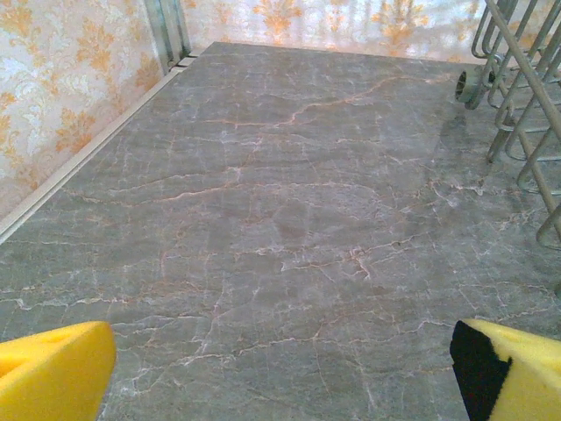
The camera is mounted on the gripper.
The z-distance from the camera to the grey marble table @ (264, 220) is nine inches.
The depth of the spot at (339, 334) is seven inches.
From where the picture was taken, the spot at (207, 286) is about eight inches away.
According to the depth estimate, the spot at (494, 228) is nine inches from the camera.
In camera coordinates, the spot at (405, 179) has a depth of ten inches.
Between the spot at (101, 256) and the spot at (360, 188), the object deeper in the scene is the spot at (360, 188).
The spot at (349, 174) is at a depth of ten inches.
